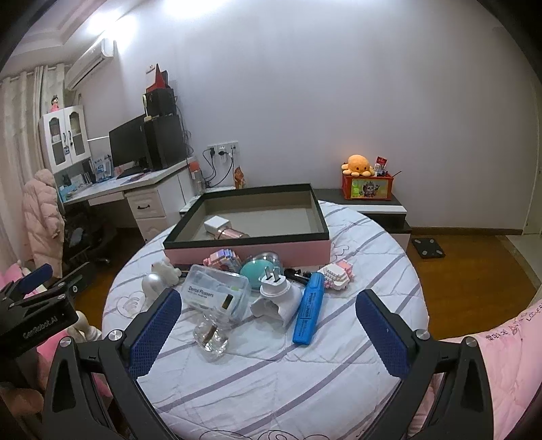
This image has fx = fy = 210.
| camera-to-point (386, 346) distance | 7 centimetres. |
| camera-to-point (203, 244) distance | 33 centimetres. |
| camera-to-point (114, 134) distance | 133 centimetres. |
